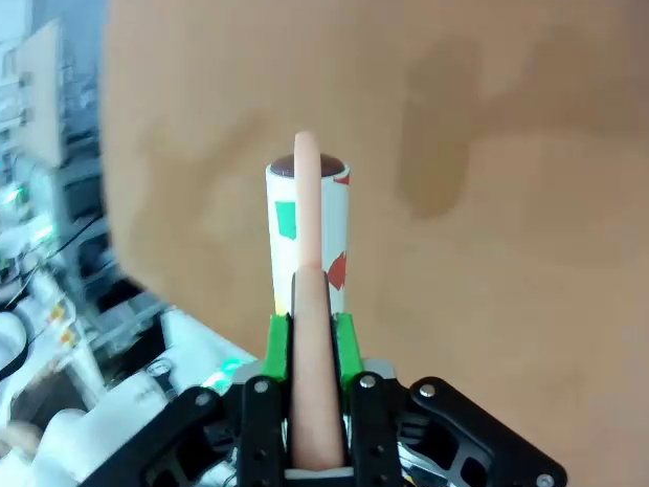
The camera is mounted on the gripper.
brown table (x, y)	column 508, row 200
